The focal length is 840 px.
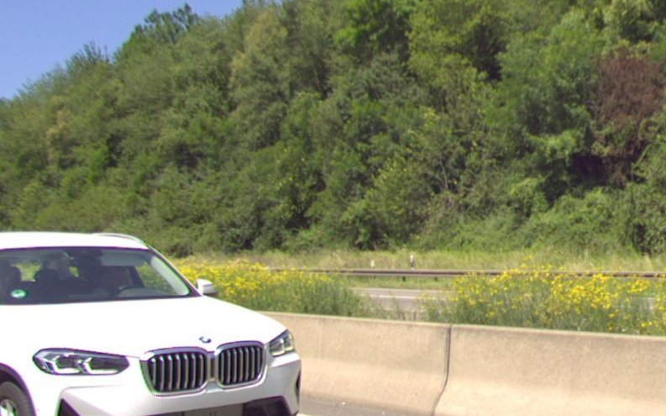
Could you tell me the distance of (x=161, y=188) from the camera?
75.0 meters

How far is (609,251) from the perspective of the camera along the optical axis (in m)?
36.1

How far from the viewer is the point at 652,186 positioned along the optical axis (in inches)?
1420

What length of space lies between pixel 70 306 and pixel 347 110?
4886cm

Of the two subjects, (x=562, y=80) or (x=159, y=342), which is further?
(x=562, y=80)

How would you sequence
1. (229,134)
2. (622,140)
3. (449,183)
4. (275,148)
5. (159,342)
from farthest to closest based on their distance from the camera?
(229,134) → (275,148) → (449,183) → (622,140) → (159,342)

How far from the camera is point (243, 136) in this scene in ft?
216

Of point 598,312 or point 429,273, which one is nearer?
point 598,312

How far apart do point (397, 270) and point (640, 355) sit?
104ft

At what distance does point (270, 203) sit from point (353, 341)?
5131cm

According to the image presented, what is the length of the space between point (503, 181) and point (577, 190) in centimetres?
502

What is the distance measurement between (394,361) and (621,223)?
32140mm

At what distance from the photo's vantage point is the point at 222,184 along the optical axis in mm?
65300

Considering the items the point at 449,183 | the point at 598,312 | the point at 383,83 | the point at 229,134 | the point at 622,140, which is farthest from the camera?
the point at 229,134

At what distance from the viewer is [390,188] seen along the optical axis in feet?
154

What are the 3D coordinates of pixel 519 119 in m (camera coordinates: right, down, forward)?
(10.32, -4.82, 45.77)

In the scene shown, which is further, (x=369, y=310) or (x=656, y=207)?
(x=656, y=207)

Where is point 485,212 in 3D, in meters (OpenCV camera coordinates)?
(8.52, 0.20, 46.54)

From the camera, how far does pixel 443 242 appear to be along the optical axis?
149 ft

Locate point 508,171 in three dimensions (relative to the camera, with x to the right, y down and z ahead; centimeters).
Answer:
(945, -198, 4452)

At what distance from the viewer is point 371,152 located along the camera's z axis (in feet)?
174

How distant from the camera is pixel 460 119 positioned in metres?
48.9

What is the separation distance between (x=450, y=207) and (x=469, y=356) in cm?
4084
